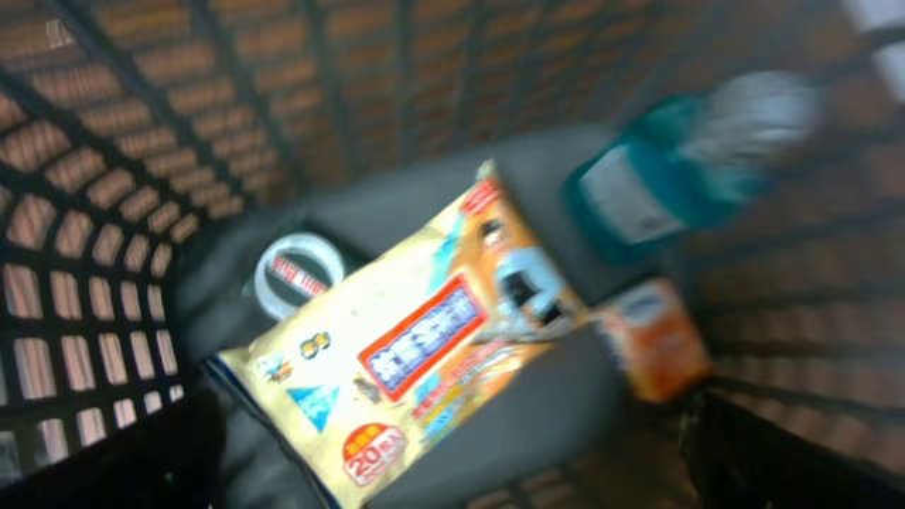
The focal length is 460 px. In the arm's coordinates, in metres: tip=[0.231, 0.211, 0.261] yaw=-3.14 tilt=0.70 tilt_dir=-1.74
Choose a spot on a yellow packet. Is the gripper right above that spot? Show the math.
Yellow packet: at (423, 340)
Where the gripper would land: (406, 379)
Gap right in the image ≈ 0.009 m
Gap up in the image ≈ 0.025 m
Image right, in the arm's axes = (cos(yaw), sin(yaw)) = (cos(-3.14), sin(-3.14)) = (-1.000, -0.002)
Image up, in the arm's axes = (-sin(yaw), cos(yaw)) = (0.002, -1.000)
Move = gap right × image right + gap up × image up = 0.009 × (-1.000, -0.002) + 0.025 × (0.002, -1.000) = (-0.009, -0.025) m
Target = tip + move = (0.231, 0.211) + (-0.009, -0.025) = (0.222, 0.186) m
Distance to move = √((-0.009)² + (-0.025)²) = 0.027 m
Lined up (within 0.02 m)? 0.027 ≥ 0.02, so no
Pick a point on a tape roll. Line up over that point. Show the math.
Tape roll: at (301, 269)
Where the gripper would land: (406, 379)
Gap right in the image ≈ -0.071 m
Gap up in the image ≈ 0.069 m
Image right, in the arm's axes = (cos(yaw), sin(yaw)) = (cos(-3.14), sin(-3.14)) = (-1.000, -0.002)
Image up, in the arm's axes = (-sin(yaw), cos(yaw)) = (0.002, -1.000)
Move = gap right × image right + gap up × image up = -0.071 × (-1.000, -0.002) + 0.069 × (0.002, -1.000) = (0.071, -0.069) m
Target = tip + move = (0.231, 0.211) + (0.071, -0.069) = (0.302, 0.142) m
Distance to move = √(0.071² + (-0.069)²) = 0.099 m
Lined up before moving (within 0.02 m)? 0.099 ≥ 0.02, so no
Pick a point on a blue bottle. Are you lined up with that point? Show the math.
Blue bottle: at (679, 161)
Where the gripper would land: (406, 379)
Gap right in the image ≈ 0.128 m
Gap up in the image ≈ 0.111 m
Image right, in the arm's axes = (cos(yaw), sin(yaw)) = (cos(-3.14), sin(-3.14)) = (-1.000, -0.002)
Image up, in the arm's axes = (-sin(yaw), cos(yaw)) = (0.002, -1.000)
Move = gap right × image right + gap up × image up = 0.128 × (-1.000, -0.002) + 0.111 × (0.002, -1.000) = (-0.128, -0.111) m
Target = tip + move = (0.231, 0.211) + (-0.128, -0.111) = (0.103, 0.100) m
Distance to move = √((-0.128)² + (-0.111)²) = 0.169 m
Lined up (within 0.02 m)? 0.169 ≥ 0.02, so no
